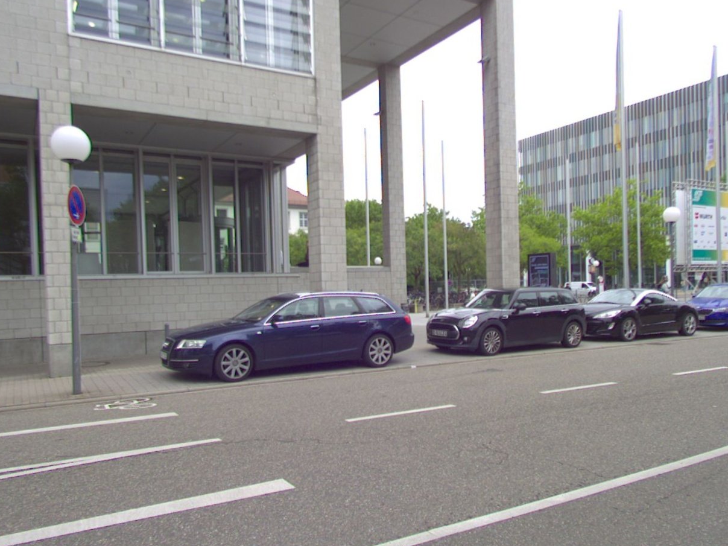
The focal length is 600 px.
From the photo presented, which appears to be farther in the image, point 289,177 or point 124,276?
point 289,177

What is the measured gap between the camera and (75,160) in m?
9.13

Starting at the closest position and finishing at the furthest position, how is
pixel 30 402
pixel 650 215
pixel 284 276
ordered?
pixel 30 402 < pixel 284 276 < pixel 650 215

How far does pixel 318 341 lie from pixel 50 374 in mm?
4787

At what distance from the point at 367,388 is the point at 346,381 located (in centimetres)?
95

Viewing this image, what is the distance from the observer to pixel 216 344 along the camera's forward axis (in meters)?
9.88

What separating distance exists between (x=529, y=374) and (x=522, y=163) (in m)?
8.15

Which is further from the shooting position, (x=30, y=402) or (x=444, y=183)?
(x=444, y=183)

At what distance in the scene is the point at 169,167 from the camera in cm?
1771

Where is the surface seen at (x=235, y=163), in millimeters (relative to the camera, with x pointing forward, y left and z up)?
(15531, 3273, 2700)

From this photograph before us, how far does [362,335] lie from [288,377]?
1.67 meters

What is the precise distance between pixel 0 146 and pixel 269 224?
6.66 meters

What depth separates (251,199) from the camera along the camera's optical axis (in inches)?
717

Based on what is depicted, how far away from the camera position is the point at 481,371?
10.5m

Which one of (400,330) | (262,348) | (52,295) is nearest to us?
(262,348)

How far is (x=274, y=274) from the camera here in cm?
1543

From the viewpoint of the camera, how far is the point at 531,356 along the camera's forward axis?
12.4 m

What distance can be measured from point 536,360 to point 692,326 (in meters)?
7.45

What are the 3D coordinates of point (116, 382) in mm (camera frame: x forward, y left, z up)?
(9783, 4022, -1738)

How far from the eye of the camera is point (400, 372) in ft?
34.6

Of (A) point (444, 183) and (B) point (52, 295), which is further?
(A) point (444, 183)

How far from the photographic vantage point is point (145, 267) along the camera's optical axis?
46.9 feet

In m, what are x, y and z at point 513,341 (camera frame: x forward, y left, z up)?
(13.27, -3.32, -1.49)
